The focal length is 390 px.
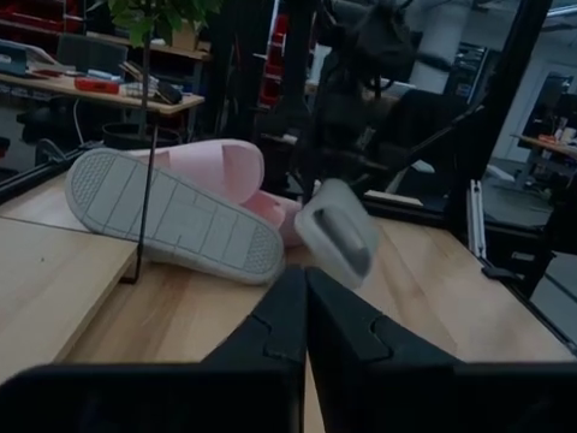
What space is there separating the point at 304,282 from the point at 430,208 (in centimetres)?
80.0

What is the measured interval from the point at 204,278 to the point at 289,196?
0.337m

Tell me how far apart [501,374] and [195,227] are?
0.417 metres

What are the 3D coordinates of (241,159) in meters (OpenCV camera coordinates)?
(-0.066, -0.079, 0.537)

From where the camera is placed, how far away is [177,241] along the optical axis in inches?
16.57

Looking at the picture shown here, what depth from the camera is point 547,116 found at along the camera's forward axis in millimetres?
4936

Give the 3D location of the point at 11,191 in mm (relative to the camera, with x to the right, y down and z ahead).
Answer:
(-395, -35, 531)

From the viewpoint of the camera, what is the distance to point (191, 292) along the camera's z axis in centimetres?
41.2

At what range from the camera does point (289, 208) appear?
557 millimetres

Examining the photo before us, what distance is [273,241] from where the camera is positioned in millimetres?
463

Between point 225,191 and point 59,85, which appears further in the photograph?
point 59,85

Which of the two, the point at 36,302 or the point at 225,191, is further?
the point at 225,191

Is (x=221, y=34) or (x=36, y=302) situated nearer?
(x=36, y=302)

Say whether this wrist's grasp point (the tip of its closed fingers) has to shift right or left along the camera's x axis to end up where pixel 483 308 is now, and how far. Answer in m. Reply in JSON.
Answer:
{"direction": "right", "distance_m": 0.251}

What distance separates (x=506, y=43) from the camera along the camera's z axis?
2.238 feet

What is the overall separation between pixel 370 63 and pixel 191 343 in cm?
34.3

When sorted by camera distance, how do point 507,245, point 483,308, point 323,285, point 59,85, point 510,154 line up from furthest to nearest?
1. point 510,154
2. point 59,85
3. point 507,245
4. point 483,308
5. point 323,285

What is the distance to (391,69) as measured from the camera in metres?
0.434

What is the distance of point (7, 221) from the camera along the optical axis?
0.391 metres

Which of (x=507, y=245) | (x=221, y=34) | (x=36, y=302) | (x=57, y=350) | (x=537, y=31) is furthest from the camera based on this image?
(x=221, y=34)

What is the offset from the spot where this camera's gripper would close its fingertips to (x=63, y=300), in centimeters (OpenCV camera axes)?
(-18.3, 4.6, 18.8)

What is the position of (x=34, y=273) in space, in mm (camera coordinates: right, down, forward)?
(-218, 49, 320)

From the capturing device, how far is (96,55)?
2640 mm

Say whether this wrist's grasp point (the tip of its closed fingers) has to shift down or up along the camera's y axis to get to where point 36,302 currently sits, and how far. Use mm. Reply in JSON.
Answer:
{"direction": "down", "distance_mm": 46}

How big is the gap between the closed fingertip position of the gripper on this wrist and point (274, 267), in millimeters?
345

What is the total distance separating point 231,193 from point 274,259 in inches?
5.66

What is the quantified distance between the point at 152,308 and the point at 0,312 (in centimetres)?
13.1
